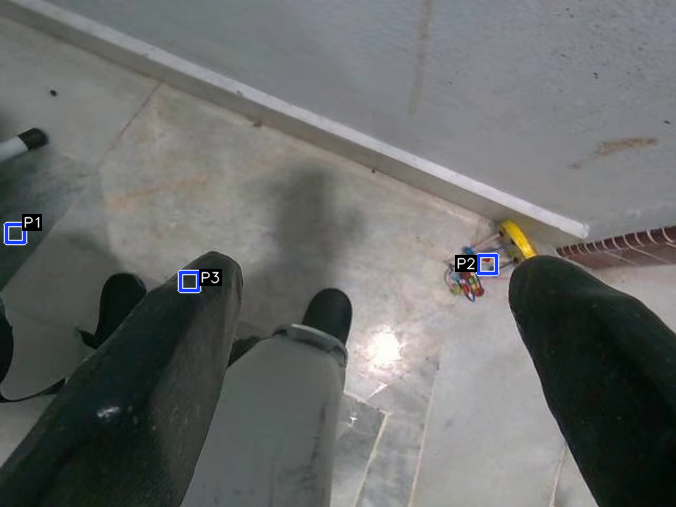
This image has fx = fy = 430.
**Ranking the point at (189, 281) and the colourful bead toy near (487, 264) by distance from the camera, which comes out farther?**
the colourful bead toy near (487, 264)

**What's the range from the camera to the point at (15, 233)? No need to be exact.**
0.66 m

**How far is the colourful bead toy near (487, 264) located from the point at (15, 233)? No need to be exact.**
0.73 m

